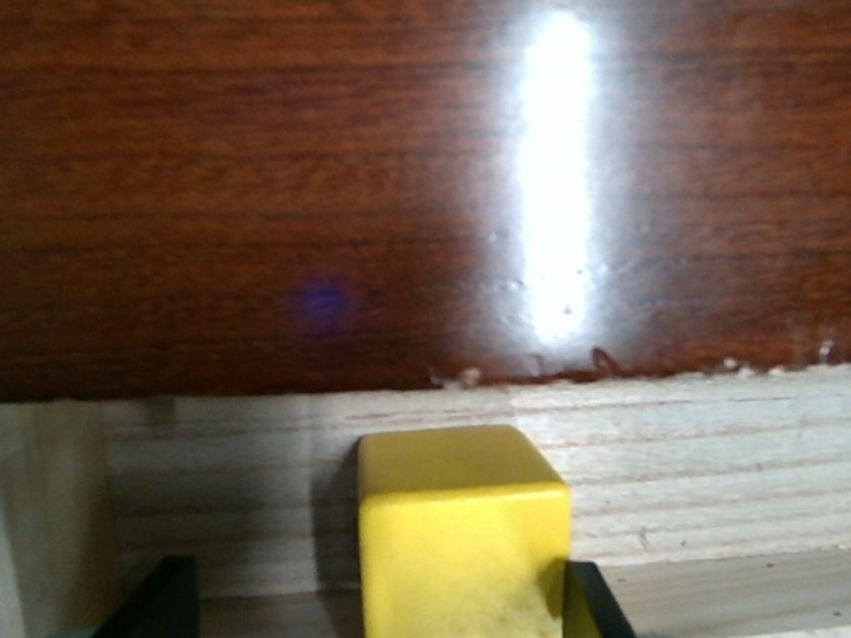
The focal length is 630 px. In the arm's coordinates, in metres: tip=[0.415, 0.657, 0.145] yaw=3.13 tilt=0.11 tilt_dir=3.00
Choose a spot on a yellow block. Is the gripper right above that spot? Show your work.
Yellow block: pixel (464, 575)
Where the gripper would land: (386, 575)
Offset right in the image ≈ 0.017 m
Offset up in the image ≈ 0.009 m
Image right, in the arm's axes = (cos(yaw), sin(yaw)) = (cos(3.13), sin(3.13)) = (-1.000, 0.012)
Image up, in the arm's axes = (-sin(yaw), cos(yaw)) = (-0.012, -1.000)
Move = offset right × image right + offset up × image up = 0.017 × (-1.000, 0.012) + 0.009 × (-0.012, -1.000) = (-0.017, -0.009) m
Goal = tip + move = (0.415, 0.657) + (-0.017, -0.009) = (0.398, 0.648) m
Distance to move = √((-0.017)² + (-0.009)²) = 0.019 m
Lined up (within 0.02 m)? 0.019 < 0.02, so yes
